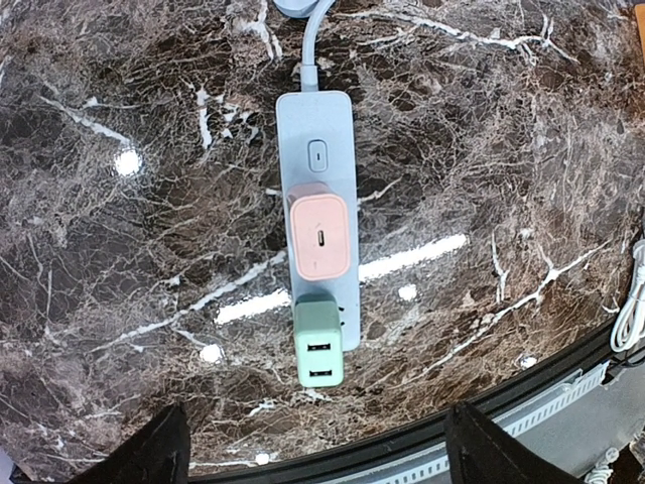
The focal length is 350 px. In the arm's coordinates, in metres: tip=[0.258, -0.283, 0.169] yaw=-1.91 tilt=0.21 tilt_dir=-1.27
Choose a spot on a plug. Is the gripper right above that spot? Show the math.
Plug: at (316, 320)
Going straight down, the gripper lands at: (281, 257)
Gap right in the picture ≈ 0.014 m
Gap up in the picture ≈ -0.016 m
Picture right, in the arm's axes = (cos(yaw), sin(yaw)) = (cos(-1.91), sin(-1.91)) = (-0.333, -0.943)
Picture up, in the arm's axes = (-sin(yaw), cos(yaw)) = (0.943, -0.333)
Move = gap right · picture right + gap up · picture up = 0.014 · (-0.333, -0.943) + (-0.016) · (0.943, -0.333) = (-0.020, -0.008) m
New position = tip + move = (0.258, -0.283) + (-0.020, -0.008) = (0.238, -0.291) m
Length of the move = √((-0.020)² + (-0.008)²) = 0.022 m
Lined up (within 0.02 m)? 0.022 ≥ 0.02, so no
